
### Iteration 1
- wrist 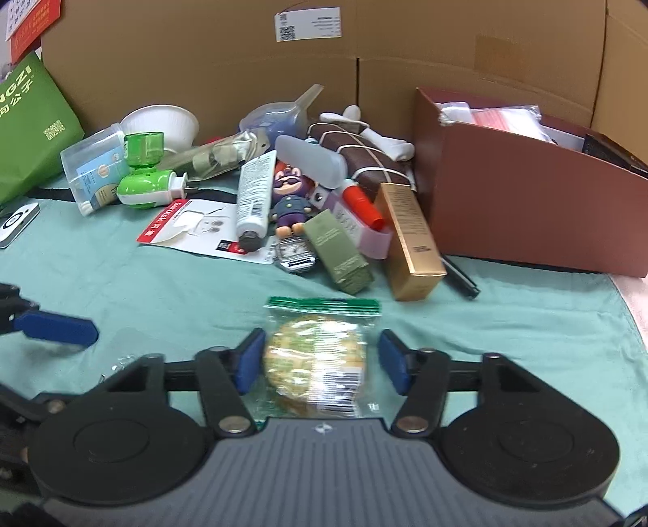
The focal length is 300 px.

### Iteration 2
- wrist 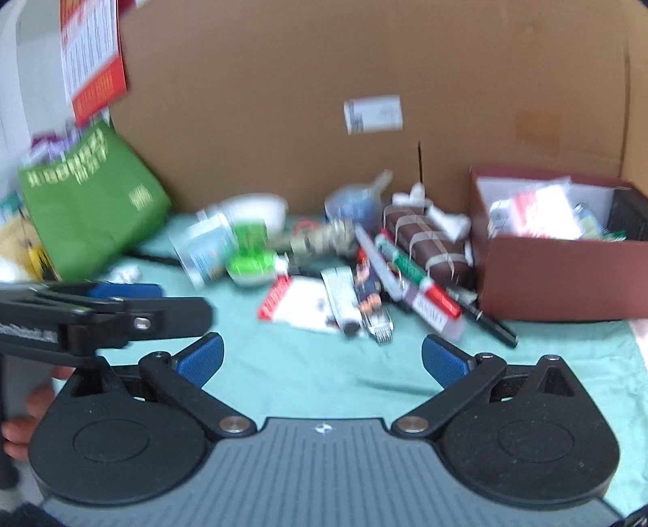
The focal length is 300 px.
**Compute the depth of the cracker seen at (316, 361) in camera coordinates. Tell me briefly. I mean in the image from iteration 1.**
Looks like 0.119m.

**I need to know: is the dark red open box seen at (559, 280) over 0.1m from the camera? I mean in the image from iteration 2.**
yes

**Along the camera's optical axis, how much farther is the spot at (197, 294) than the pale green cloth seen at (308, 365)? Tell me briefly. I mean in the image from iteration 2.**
That's about 0.119m.

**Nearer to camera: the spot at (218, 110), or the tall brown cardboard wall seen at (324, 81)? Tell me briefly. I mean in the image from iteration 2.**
The tall brown cardboard wall seen at (324, 81), it seems.

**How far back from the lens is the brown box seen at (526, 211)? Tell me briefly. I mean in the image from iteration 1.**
It's 0.189m away.

